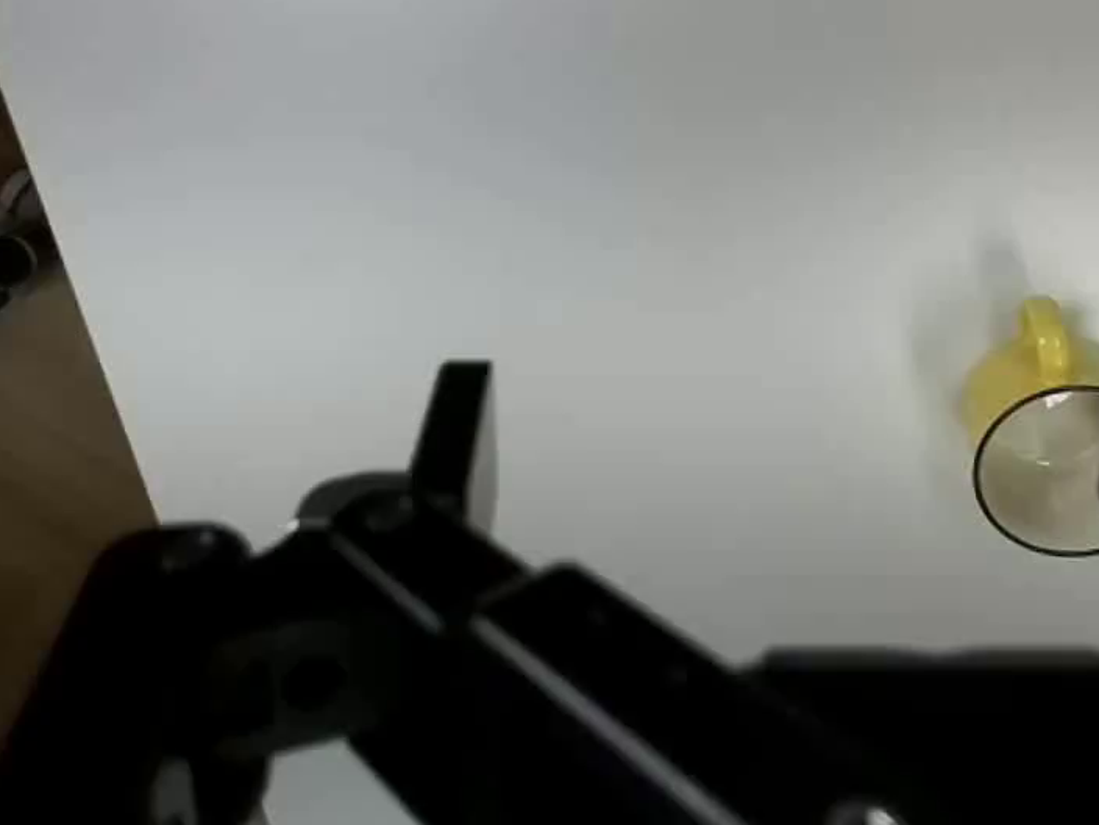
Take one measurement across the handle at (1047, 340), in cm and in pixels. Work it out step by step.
True span ≈ 4.4 cm
Edge pixels: (1033, 298), (1062, 383)
Span in the image = √((1062 − 1033)² + (383 − 298)²) = 90 px
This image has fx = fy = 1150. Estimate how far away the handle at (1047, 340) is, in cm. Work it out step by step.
Depth = focal length × true span ÷ span in the image = 1150 × 4.4 ÷ 90 = 56.2 cm
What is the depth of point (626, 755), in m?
0.078
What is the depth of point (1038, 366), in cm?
56.9
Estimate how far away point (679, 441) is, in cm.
69.0
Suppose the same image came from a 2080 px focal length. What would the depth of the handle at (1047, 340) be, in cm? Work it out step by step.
Depth = focal length × true span ÷ span in the image = 2080 × 4.4 ÷ 90 = 101.7 cm
